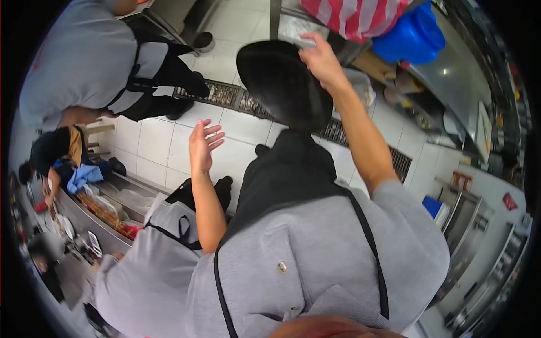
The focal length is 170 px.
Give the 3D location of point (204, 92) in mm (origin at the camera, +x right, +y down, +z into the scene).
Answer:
(-563, -662, 1218)

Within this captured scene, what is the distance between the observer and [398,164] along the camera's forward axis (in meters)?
1.425

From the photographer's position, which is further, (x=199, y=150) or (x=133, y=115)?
(x=133, y=115)

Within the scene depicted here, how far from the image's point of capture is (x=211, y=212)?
1.308 ft

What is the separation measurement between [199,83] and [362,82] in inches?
46.91

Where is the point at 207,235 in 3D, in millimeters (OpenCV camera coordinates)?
(-167, 155, 390)

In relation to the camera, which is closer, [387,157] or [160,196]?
[387,157]

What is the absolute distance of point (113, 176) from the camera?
1.237 meters

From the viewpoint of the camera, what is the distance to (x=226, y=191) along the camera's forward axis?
4.139 ft

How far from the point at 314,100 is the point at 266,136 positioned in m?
0.853

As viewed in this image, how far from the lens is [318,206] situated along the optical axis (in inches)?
9.06

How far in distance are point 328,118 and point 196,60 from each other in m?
1.290

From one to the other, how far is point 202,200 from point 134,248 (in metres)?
0.358

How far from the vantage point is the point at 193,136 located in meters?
0.385

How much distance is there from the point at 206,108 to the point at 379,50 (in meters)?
1.249

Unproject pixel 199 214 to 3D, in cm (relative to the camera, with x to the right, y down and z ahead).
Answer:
(-18.4, 10.1, 39.3)

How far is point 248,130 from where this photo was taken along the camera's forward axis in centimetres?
139.2

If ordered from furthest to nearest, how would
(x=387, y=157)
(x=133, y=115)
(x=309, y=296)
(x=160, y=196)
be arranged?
(x=160, y=196), (x=133, y=115), (x=387, y=157), (x=309, y=296)

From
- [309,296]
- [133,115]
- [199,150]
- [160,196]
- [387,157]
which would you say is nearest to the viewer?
[309,296]

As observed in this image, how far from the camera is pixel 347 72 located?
74.9 cm

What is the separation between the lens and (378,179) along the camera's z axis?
0.307m

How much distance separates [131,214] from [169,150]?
2.181ft
